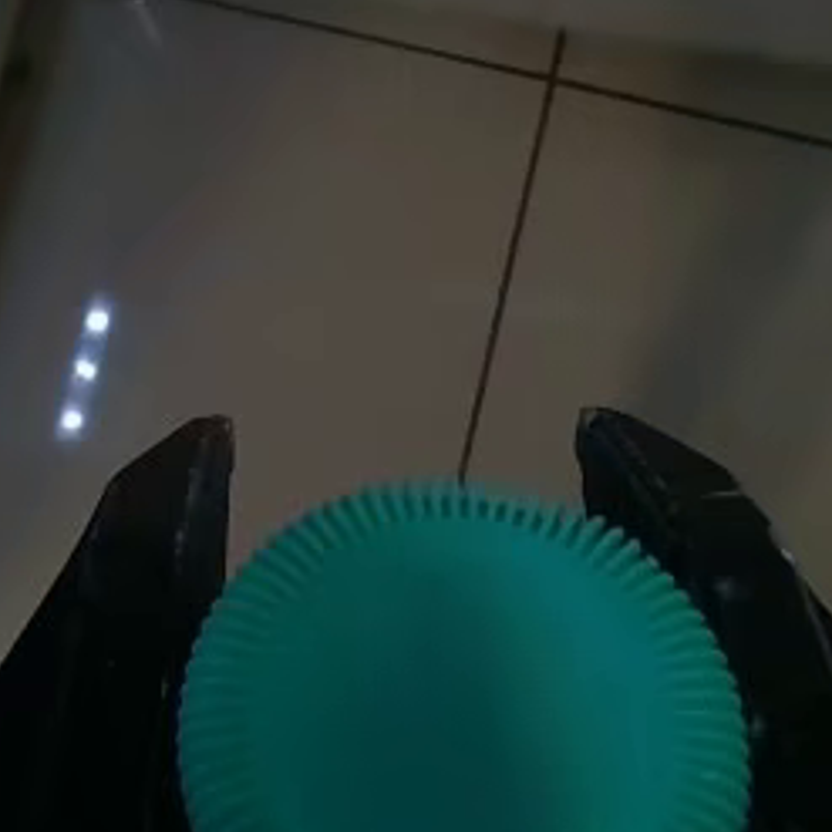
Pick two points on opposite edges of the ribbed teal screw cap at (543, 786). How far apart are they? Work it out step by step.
Physical span ≈ 2.9 cm
Opposite edges: (183, 786), (746, 786)
Span in pixels = 746 - 183 = 563 px
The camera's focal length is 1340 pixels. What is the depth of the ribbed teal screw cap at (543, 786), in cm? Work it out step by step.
Depth = focal length * physical span / span in pixels = 1340 * 2.9 / 563 = 6.9 cm
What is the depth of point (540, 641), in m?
0.071
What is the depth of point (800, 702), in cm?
7.4
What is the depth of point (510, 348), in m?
0.646
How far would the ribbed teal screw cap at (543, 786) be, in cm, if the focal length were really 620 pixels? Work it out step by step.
Depth = focal length * physical span / span in pixels = 620 * 2.9 / 563 = 3.2 cm
